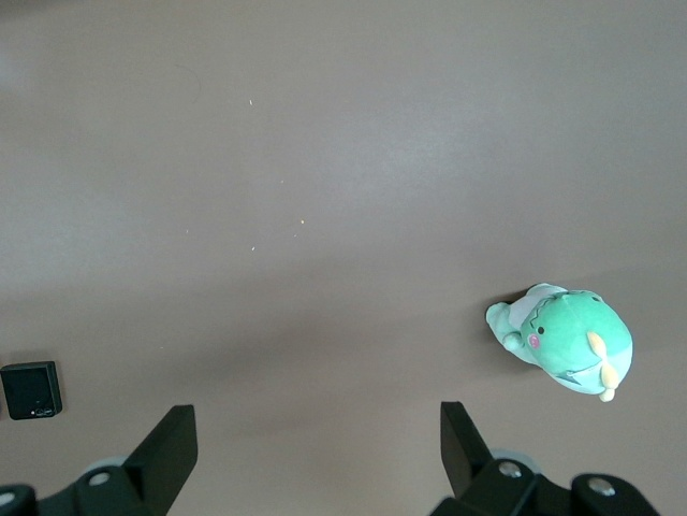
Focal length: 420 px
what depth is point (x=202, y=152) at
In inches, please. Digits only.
22.8
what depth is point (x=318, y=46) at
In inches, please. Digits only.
21.9
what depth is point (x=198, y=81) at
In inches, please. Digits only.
22.3
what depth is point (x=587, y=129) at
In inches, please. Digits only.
22.2
